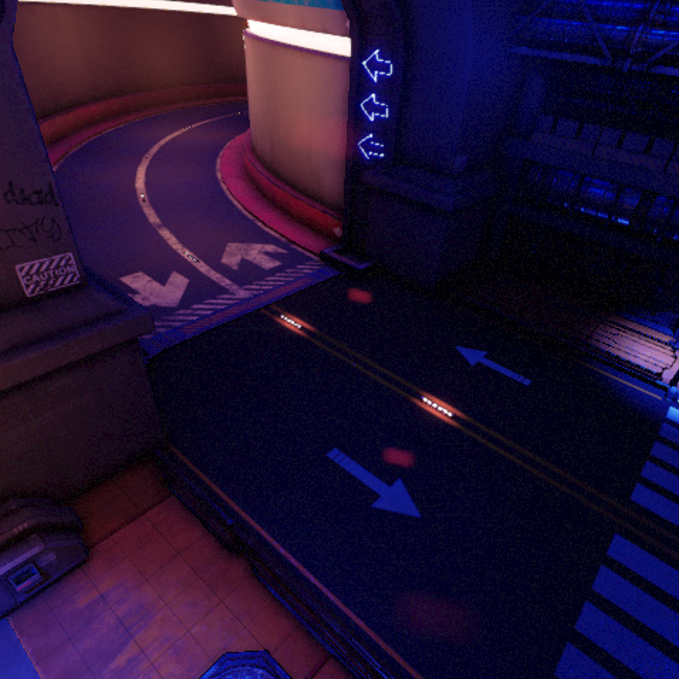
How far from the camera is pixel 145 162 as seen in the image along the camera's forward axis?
3252cm

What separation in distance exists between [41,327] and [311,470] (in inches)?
255

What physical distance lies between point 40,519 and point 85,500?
73.7 inches

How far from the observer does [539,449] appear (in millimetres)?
12307

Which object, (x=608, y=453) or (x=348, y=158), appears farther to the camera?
(x=348, y=158)

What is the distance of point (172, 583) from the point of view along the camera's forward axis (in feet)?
29.2

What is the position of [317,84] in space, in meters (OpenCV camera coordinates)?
(-0.88, -11.36, 21.24)

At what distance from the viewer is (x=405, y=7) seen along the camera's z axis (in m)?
15.7

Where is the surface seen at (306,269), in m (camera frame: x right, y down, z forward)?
(-1.41, -3.10, 20.82)

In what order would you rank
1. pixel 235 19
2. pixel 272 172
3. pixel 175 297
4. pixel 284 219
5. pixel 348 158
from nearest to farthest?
pixel 175 297 < pixel 348 158 < pixel 284 219 < pixel 272 172 < pixel 235 19

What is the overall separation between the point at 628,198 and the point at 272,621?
18.4 meters

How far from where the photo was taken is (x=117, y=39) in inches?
1676

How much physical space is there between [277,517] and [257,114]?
24859 millimetres

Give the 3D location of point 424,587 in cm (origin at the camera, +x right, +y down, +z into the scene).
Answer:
(177, 517, 905)

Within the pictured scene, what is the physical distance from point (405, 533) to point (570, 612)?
12.1 ft

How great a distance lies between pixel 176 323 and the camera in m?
16.7

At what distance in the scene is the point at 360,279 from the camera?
20.3 meters

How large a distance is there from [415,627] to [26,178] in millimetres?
10372

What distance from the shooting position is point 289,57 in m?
22.4

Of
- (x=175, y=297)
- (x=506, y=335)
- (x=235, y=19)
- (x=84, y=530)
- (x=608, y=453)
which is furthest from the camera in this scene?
(x=235, y=19)

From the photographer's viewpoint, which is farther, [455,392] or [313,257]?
[313,257]

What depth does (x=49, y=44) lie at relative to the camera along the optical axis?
3534cm
